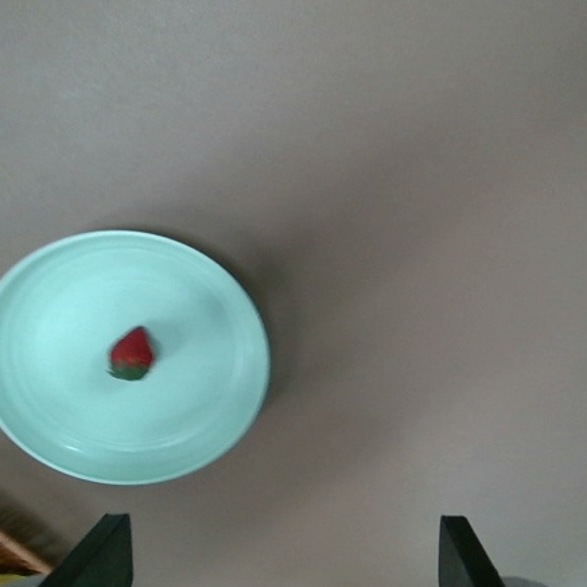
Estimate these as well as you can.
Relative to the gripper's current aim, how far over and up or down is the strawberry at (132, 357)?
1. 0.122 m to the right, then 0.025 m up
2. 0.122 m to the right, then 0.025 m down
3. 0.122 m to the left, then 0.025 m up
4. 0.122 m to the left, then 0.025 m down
3
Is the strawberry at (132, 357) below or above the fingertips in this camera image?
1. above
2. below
1
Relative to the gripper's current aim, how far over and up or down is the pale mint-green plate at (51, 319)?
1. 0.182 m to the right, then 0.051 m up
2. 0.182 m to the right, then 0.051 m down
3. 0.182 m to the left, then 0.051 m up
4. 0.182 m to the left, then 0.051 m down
3
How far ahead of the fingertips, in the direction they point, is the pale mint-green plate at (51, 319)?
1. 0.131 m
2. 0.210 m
2
